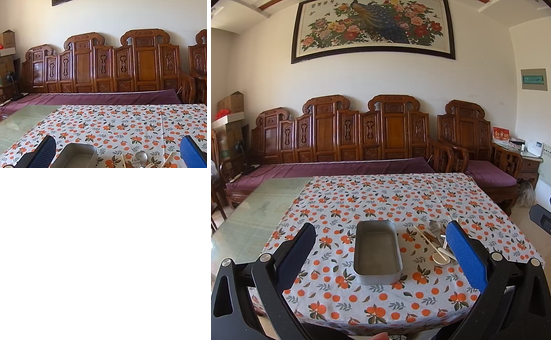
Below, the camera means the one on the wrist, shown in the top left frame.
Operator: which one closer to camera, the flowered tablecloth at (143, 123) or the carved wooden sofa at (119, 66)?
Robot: The flowered tablecloth.
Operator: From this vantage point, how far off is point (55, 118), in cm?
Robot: Approximately 90.6 cm.
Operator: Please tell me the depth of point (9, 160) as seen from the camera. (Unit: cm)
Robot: Approximately 51.9 cm.
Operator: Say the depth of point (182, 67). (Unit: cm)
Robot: Approximately 150.1 cm.
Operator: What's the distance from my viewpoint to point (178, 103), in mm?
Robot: Approximately 1127 mm.
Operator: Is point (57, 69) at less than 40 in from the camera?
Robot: No.
